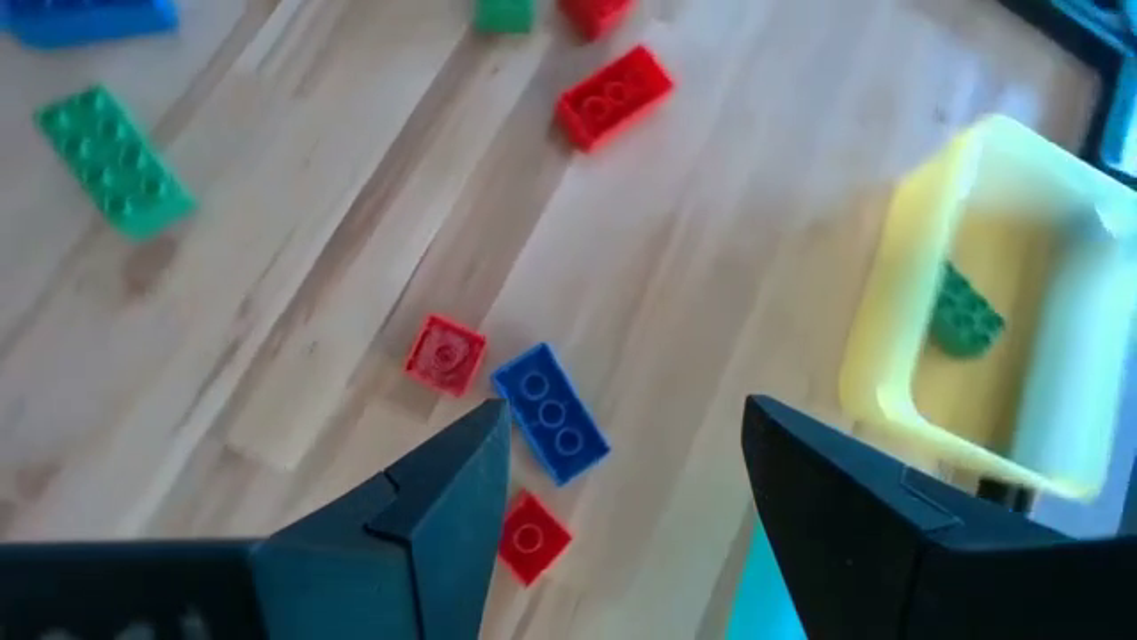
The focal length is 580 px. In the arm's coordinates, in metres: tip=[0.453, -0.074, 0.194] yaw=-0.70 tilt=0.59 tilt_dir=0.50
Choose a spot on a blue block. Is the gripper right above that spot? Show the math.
Blue block: at (562, 434)
Going straight down, the gripper lands at: (507, 426)
Gap right in the picture ≈ 0.025 m
Gap up in the picture ≈ -0.004 m
Picture right, in the arm's axes = (cos(yaw), sin(yaw)) = (cos(-0.70), sin(-0.70)) = (0.765, -0.644)
Picture up, in the arm's axes = (-sin(yaw), cos(yaw)) = (0.644, 0.765)
Move = gap right * picture right + gap up * picture up = 0.025 * (0.765, -0.644) + (-0.004) * (0.644, 0.765) = (0.017, -0.019) m
Goal = tip + move = (0.453, -0.074) + (0.017, -0.019) = (0.470, -0.093) m
Distance to move = sqrt(0.017^2 + (-0.019)^2) = 0.025 m
Lined up (within 0.02 m)? 0.025 >= 0.02, so no
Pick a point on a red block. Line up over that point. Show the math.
Red block: at (610, 100)
Going straight down, the gripper lands at: (507, 426)
Gap right in the picture ≈ 0.048 m
Gap up in the picture ≈ 0.179 m
Picture right, in the arm's axes = (cos(yaw), sin(yaw)) = (cos(-0.70), sin(-0.70)) = (0.765, -0.644)
Picture up, in the arm's axes = (-sin(yaw), cos(yaw)) = (0.644, 0.765)
Move = gap right * picture right + gap up * picture up = 0.048 * (0.765, -0.644) + 0.179 * (0.644, 0.765) = (0.152, 0.106) m
Goal = tip + move = (0.453, -0.074) + (0.152, 0.106) = (0.605, 0.032) m
Distance to move = sqrt(0.152^2 + 0.106^2) = 0.185 m
Lined up before moving (within 0.02 m)? 0.185 >= 0.02, so no
